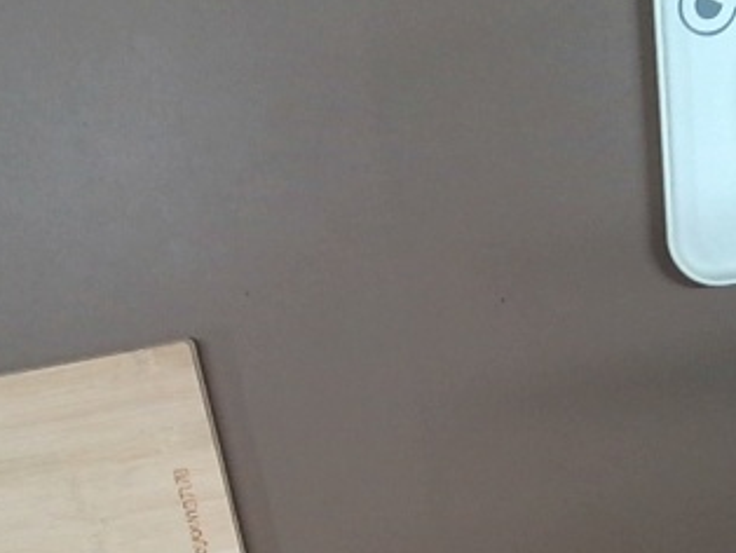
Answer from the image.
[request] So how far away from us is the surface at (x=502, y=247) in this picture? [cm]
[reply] 60
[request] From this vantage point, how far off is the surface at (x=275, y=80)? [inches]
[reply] 23
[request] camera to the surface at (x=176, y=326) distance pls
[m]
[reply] 0.61
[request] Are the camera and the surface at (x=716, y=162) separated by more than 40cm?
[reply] Yes.
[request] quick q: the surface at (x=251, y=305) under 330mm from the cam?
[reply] No.
